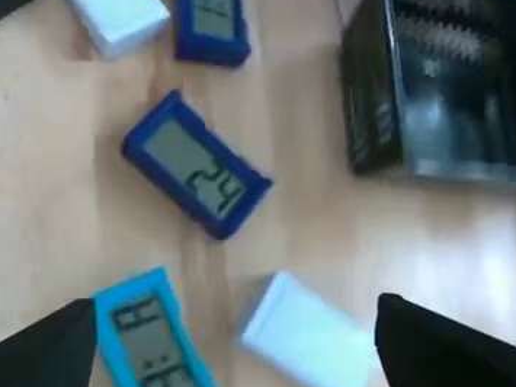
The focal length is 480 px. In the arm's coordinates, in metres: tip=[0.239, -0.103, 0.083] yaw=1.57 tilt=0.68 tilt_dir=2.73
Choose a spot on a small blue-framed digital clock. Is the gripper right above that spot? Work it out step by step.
Small blue-framed digital clock: at (162, 376)
Where the gripper would land: (164, 343)
Gap right in the picture: about 0.000 m
Gap up in the picture: about -0.013 m
Picture right, in the arm's axes = (cos(yaw), sin(yaw)) = (cos(1.57), sin(1.57)) = (0.001, 1.000)
Picture up, in the arm's axes = (-sin(yaw), cos(yaw)) = (-1.000, 0.001)
Move = gap right * picture right + gap up * picture up = 0.000 * (0.001, 1.000) + (-0.013) * (-1.000, 0.001) = (0.013, 0.000) m
New position = tip + move = (0.239, -0.103) + (0.013, 0.000) = (0.252, -0.103) m
Distance to move = sqrt(0.013^2 + 0.000^2) = 0.013 m
Lined up (within 0.02 m)? 0.013 < 0.02, so yes
